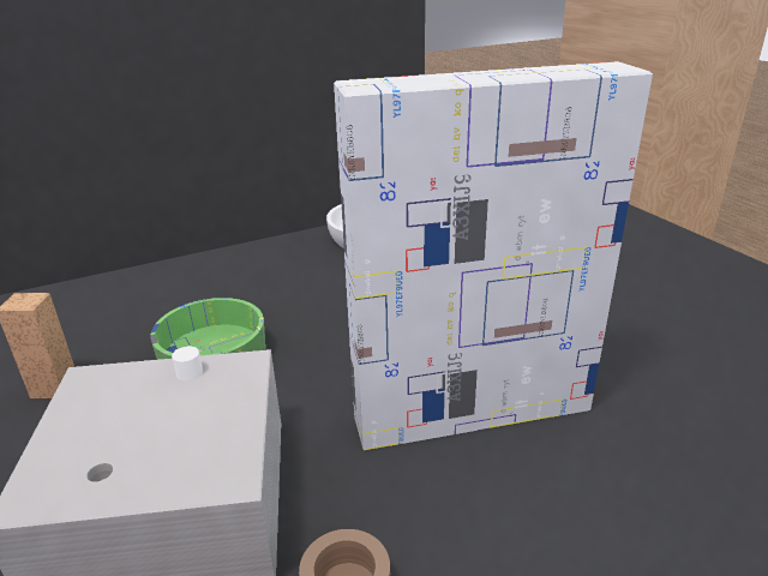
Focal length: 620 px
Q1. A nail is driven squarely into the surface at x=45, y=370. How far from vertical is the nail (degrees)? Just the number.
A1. 90

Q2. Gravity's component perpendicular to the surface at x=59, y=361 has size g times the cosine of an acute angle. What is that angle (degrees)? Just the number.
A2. 90

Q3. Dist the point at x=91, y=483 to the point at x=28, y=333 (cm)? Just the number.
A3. 11.8

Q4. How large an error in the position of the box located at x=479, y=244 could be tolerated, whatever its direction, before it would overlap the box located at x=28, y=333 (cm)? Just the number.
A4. 14.6

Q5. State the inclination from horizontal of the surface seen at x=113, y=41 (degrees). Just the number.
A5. 90

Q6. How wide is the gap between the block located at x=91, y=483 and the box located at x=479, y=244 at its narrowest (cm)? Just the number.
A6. 3.4

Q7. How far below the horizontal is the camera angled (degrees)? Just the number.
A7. 30

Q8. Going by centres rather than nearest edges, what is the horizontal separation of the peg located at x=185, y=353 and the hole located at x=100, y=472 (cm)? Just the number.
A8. 5.6

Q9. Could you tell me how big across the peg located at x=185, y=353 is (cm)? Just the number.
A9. 1.0

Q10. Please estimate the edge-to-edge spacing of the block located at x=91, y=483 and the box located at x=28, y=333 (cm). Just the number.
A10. 4.1

